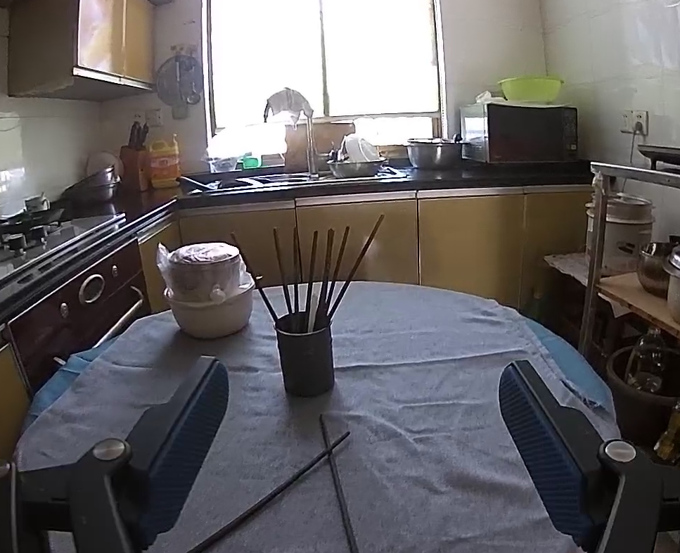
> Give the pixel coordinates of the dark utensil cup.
[307, 358]
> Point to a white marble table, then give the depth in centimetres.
I'd need a view that shows the white marble table, and this one doesn't.
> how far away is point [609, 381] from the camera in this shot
91 centimeters.
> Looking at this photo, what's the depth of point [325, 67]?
190 centimeters.
